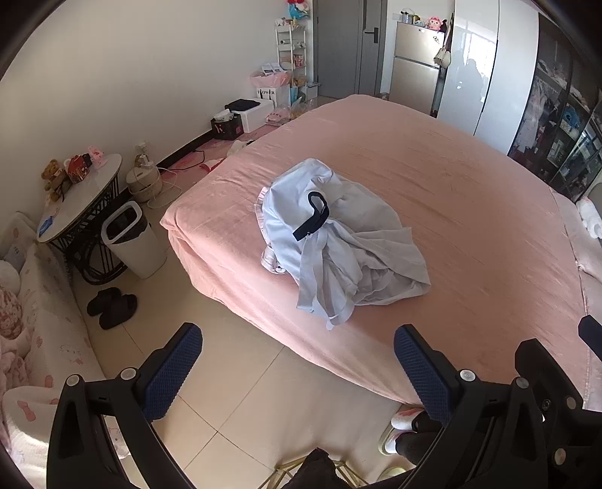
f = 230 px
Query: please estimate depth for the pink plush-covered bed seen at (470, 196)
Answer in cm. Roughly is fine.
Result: 65 centimetres
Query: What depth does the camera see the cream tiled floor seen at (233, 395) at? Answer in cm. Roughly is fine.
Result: 76 centimetres
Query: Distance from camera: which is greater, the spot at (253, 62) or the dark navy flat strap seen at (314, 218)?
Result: the spot at (253, 62)
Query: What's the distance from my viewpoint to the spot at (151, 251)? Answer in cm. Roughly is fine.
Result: 98 centimetres
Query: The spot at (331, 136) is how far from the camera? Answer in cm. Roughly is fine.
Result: 82 centimetres
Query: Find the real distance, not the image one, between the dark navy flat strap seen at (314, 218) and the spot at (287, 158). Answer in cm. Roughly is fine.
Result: 44 centimetres
